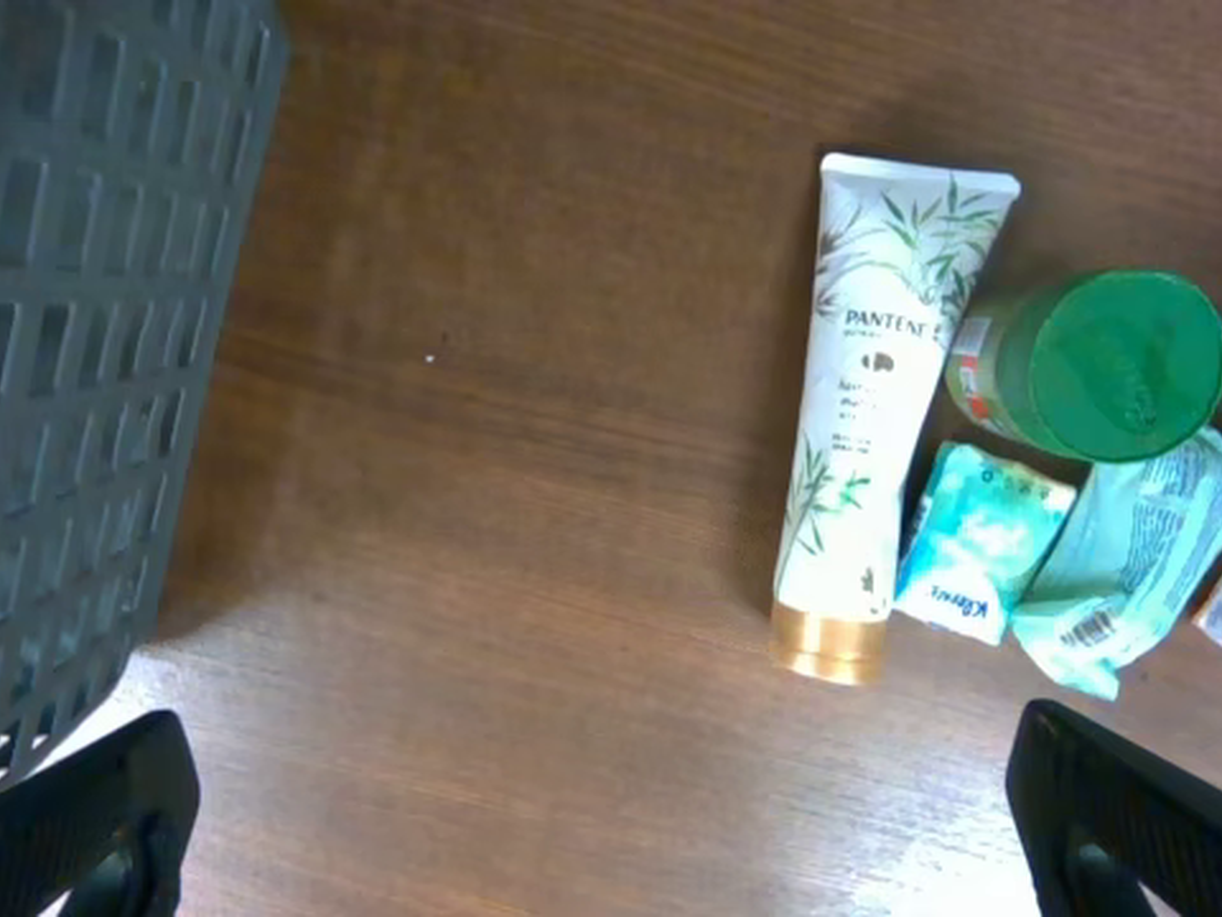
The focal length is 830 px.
(1) If the pale green pouch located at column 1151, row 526 were picked up and set down at the tube, which way would it have moved across the image: left or right?
Solution: Left.
(2) For grasp planning: is the width of the pale green pouch less than 10 centimetres? Write 1 for yes and 0 for no.
Solution: 1
(3) Centring the green-lidded jar horizontally in the frame: does it need to travel right or left?
Solution: Left.
(4) With the tube as the fixed target, is the green-lidded jar moved down or up in the image?
Solution: Up.
(5) Looking at the picture, is the pale green pouch down or up from the tube? Just say which.
Solution: Down.
